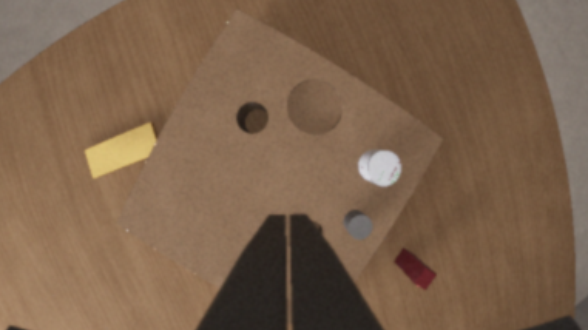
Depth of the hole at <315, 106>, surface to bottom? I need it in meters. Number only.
0.007

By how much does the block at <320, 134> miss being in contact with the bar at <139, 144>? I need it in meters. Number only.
0.008

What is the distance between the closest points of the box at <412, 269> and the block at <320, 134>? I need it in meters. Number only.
0.044

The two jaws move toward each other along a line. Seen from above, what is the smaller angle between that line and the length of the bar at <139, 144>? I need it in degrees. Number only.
17

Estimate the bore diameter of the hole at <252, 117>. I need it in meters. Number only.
0.020

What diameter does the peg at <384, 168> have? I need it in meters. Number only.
0.021

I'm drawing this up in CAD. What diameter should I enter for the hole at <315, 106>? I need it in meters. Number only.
0.036

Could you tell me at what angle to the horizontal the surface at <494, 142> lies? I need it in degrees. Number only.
0

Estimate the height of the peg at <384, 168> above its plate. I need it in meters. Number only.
0.023

